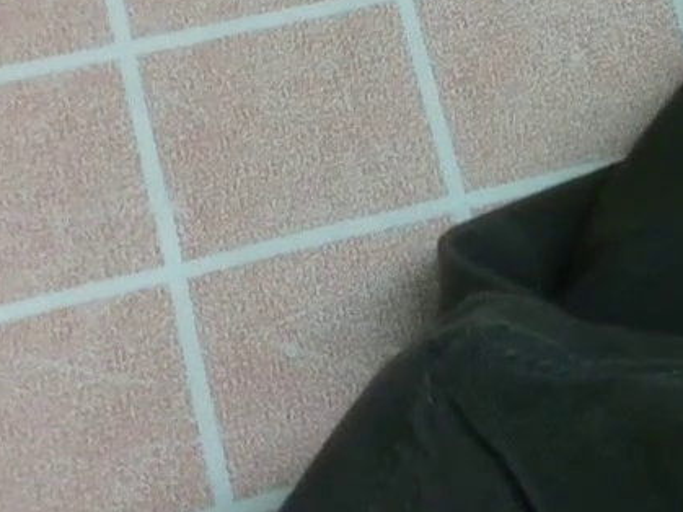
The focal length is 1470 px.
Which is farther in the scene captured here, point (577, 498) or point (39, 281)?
point (39, 281)

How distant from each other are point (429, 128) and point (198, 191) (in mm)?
39

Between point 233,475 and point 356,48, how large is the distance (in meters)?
0.074

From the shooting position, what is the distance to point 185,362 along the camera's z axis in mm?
239

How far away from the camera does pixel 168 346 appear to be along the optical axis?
0.240 metres

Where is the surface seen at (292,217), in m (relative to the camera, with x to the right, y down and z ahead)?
(-0.008, -0.006, 0.245)

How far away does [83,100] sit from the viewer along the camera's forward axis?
0.250 metres

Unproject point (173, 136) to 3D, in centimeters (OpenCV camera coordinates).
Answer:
(-2.7, -2.0, 24.8)

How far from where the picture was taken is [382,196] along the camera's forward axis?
24.5cm

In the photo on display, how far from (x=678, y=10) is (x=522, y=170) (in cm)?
4.1

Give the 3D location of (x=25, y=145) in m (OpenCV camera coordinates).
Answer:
(-0.051, -0.018, 0.248)

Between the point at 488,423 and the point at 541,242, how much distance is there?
0.167 feet

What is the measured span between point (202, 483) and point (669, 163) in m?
0.090

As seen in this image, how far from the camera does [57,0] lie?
0.254m

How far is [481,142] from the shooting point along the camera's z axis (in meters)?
0.247

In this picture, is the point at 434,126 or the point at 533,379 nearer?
the point at 533,379

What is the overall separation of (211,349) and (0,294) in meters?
0.034

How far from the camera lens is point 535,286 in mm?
238

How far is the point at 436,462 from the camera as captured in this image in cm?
20.1

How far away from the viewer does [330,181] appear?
24.6cm
